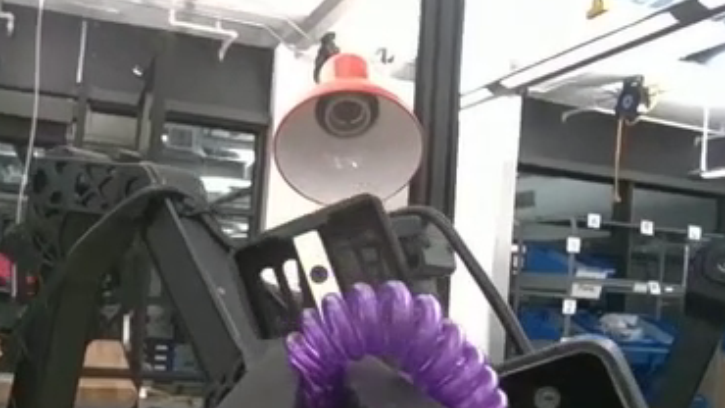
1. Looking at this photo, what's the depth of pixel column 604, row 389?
21 cm.
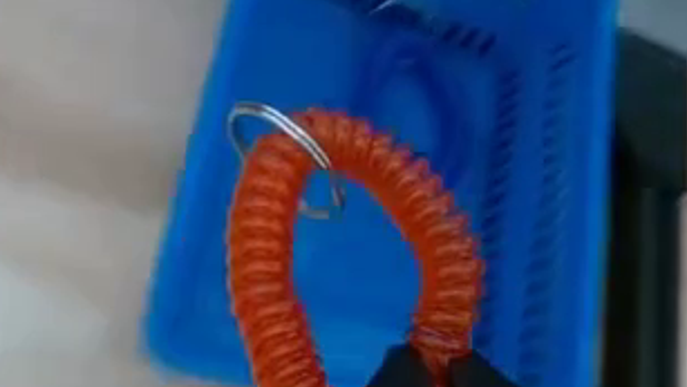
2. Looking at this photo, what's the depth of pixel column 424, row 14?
26 cm.
